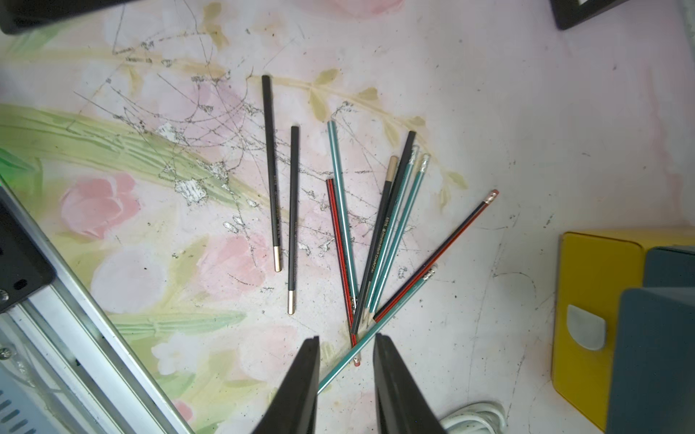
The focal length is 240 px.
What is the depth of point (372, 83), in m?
0.247
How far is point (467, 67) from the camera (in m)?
0.259
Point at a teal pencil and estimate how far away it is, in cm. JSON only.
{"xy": [380, 285], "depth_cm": 26.0}
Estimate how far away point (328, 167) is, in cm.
24.7
